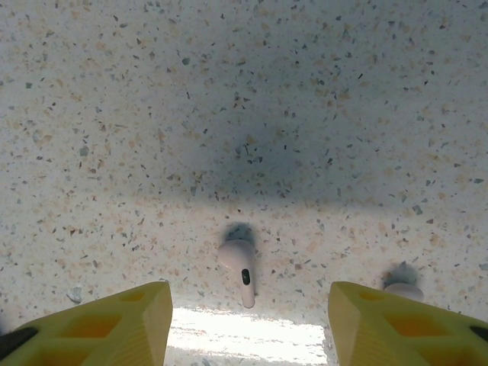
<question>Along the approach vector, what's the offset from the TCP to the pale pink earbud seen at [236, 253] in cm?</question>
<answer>about 3.8 centimeters</answer>
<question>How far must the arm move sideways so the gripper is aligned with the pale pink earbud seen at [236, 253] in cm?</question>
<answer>0.5 centimeters to the left</answer>
